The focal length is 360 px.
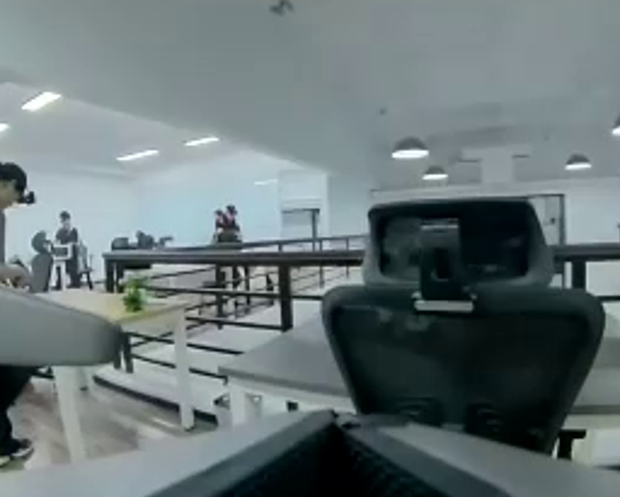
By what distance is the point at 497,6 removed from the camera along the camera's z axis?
9.209 ft

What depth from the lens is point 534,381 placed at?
556mm

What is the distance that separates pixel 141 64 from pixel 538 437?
319.2 cm

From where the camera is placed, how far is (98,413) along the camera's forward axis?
83.78 inches

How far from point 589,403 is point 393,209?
571 mm

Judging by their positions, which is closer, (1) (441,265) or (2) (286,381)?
(1) (441,265)

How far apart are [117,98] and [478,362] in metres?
3.023

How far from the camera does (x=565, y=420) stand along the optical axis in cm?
55.4

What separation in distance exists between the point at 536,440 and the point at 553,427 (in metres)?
0.045

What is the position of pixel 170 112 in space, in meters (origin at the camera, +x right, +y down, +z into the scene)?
(-1.233, -1.177, 2.998)

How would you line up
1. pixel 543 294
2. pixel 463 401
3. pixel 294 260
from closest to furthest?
1. pixel 543 294
2. pixel 463 401
3. pixel 294 260

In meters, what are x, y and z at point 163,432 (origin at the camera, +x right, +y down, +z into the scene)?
(-0.844, 1.055, 1.924)

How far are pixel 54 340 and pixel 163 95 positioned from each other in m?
3.242

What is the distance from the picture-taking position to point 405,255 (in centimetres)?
64.3

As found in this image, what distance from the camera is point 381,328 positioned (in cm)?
66.2

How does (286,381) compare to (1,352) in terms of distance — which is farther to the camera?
(286,381)

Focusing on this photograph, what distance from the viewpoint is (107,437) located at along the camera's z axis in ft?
6.080

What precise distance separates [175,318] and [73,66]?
76.24 inches

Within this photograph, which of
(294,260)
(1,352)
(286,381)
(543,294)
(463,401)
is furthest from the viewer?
(294,260)

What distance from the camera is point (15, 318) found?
0.380 feet

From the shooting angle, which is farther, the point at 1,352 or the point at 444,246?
the point at 444,246

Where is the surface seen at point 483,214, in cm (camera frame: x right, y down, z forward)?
(27.5, -5.3, 54.2)

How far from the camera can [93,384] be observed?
2.566 metres
